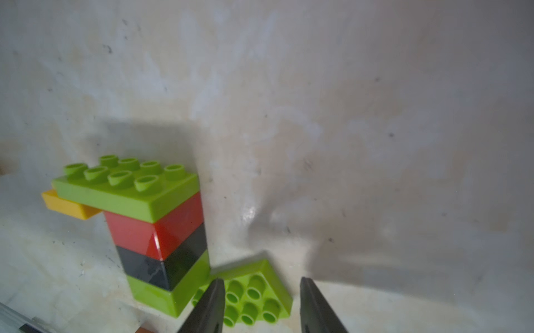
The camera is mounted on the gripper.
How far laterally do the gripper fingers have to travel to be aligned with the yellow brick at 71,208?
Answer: 10.4 centimeters left
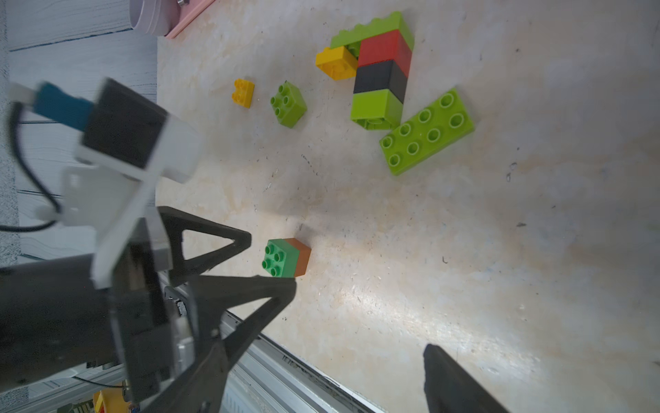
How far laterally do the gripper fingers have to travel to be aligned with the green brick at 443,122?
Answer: 8.4 centimeters right
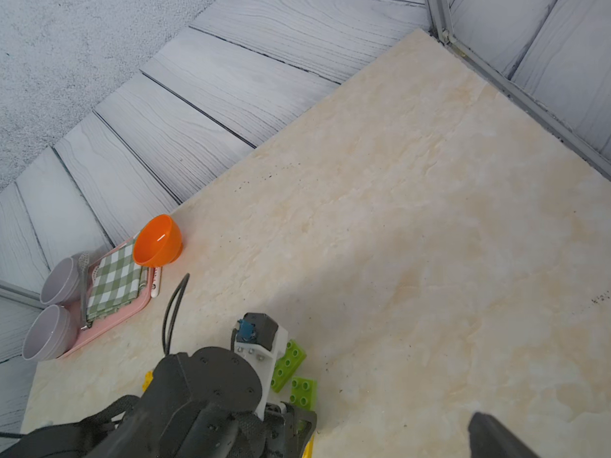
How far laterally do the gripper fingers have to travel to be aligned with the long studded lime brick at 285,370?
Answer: 4.0 centimeters left
